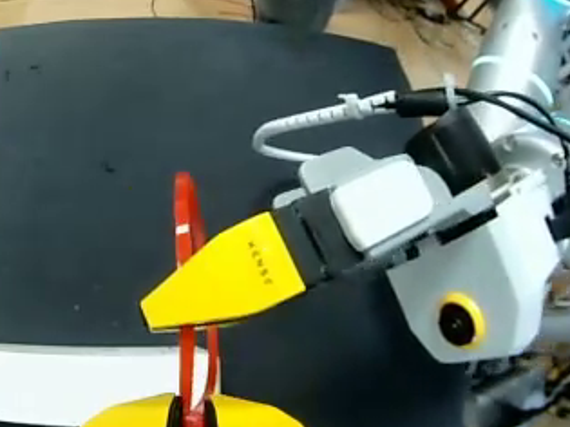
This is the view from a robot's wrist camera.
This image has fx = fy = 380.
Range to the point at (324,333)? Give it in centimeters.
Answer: Depth: 44.9 cm.
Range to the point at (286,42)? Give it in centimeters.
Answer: Depth: 56.7 cm.
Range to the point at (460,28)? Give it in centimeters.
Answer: Depth: 219.8 cm.
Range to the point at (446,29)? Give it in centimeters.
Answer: Depth: 211.0 cm.
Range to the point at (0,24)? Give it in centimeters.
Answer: Depth: 116.0 cm.
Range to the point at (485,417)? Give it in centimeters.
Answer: Depth: 101.2 cm.
